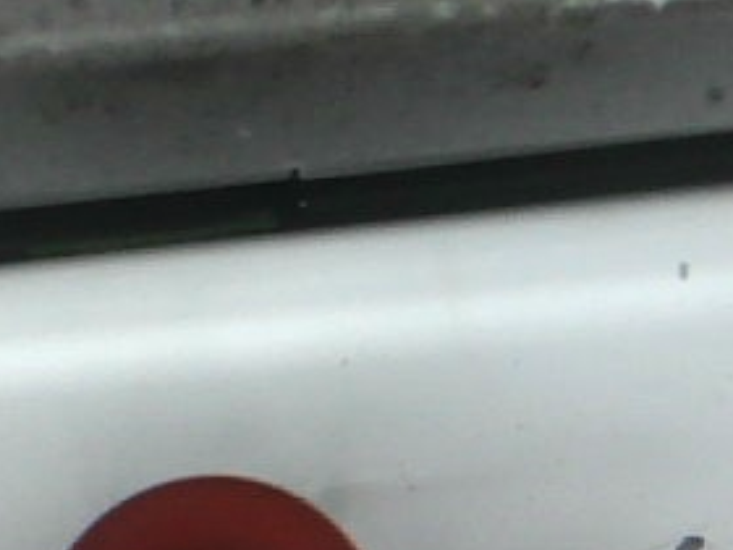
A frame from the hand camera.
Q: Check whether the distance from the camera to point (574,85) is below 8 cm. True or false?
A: False
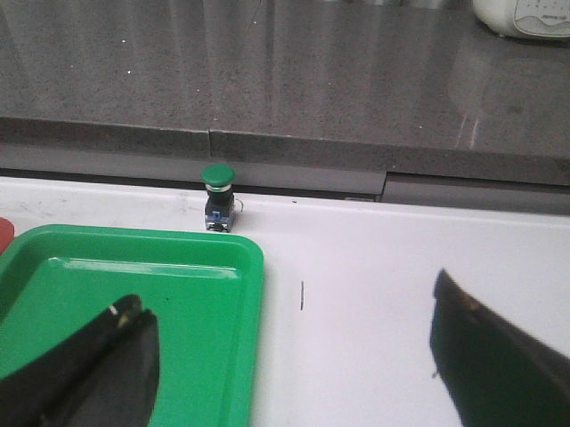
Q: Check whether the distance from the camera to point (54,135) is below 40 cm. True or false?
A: False
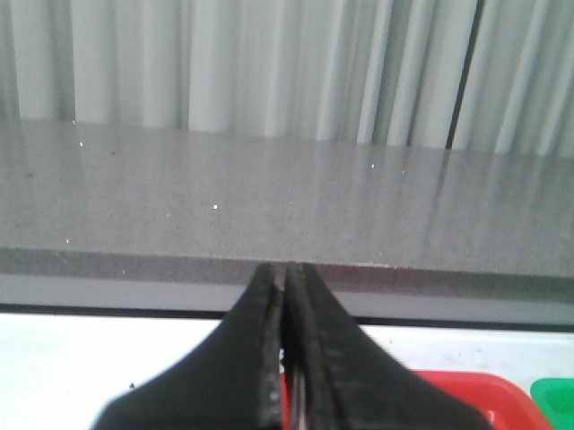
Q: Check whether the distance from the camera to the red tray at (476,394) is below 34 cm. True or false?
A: False
